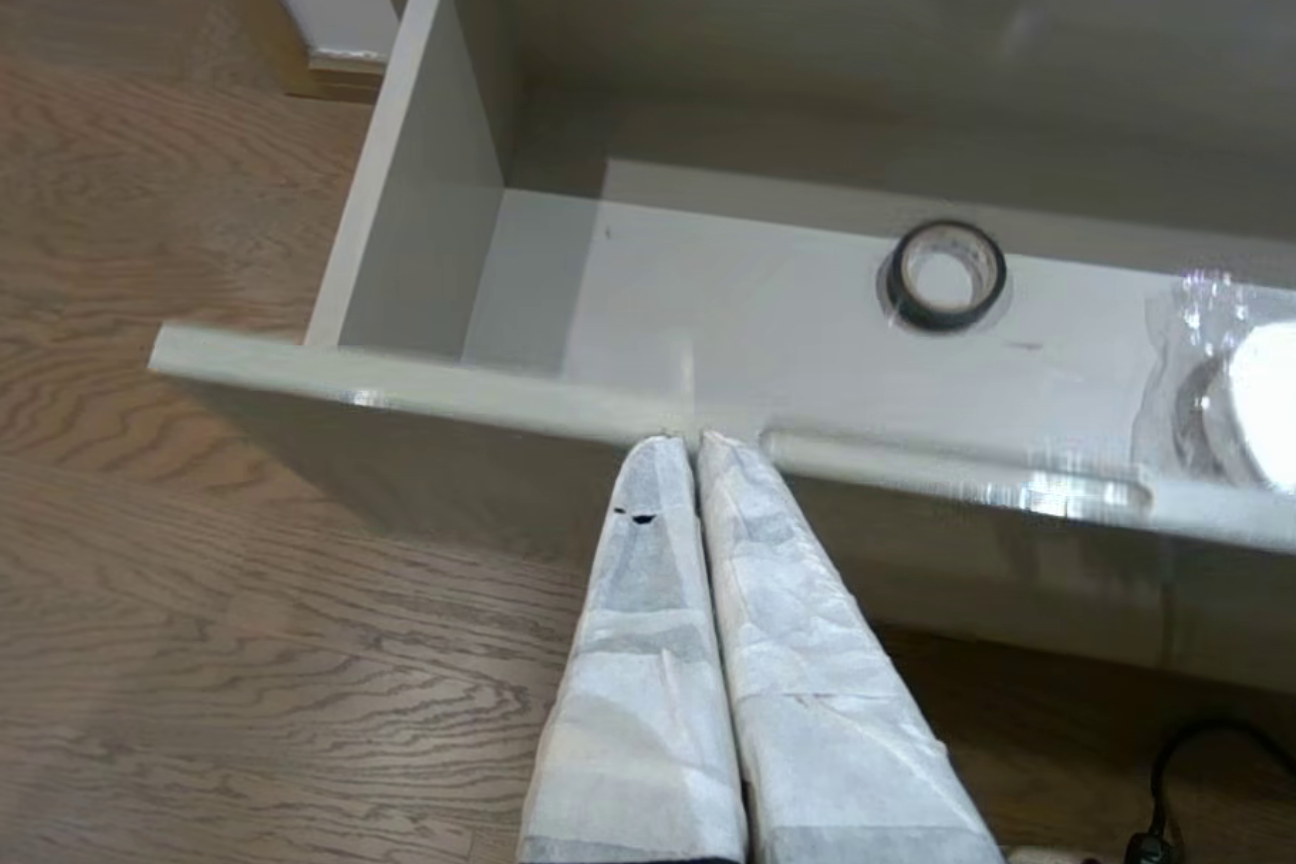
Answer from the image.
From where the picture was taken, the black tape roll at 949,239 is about 21.4 inches away.
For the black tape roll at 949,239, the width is 2.5 inches.
